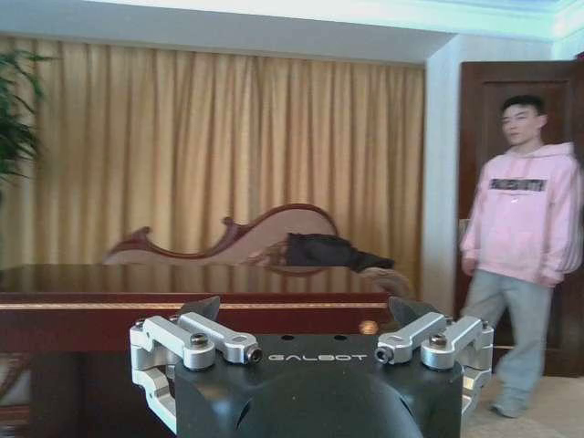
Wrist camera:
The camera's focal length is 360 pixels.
- Which one is closer up, the surface at 141,279 or the surface at 507,107?
- the surface at 141,279
- Which one is closer up, the surface at 469,220 or the surface at 265,195?
- the surface at 469,220
- How far into the scene is the surface at 220,99, counting from the camera?
- 3.01 meters
- depth from camera for the surface at 89,130
- 2.88 meters
